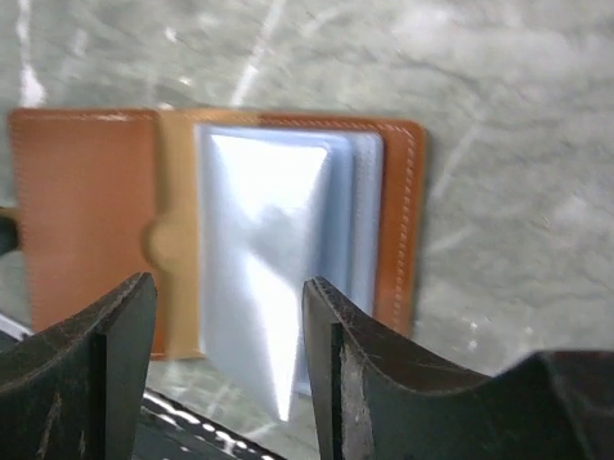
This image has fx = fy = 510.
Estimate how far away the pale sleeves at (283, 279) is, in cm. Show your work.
True size ≈ 10.3 cm
Edge pixels: (278, 419), (290, 129)
Apparent size = √((290 - 278)² + (419 - 129)²) = 290 px
Distance from the camera = focal length × true size / apparent size = 510 × 10.3 / 290 = 18.1 cm
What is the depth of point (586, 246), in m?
0.141
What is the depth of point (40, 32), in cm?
22.6
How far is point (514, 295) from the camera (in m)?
0.154
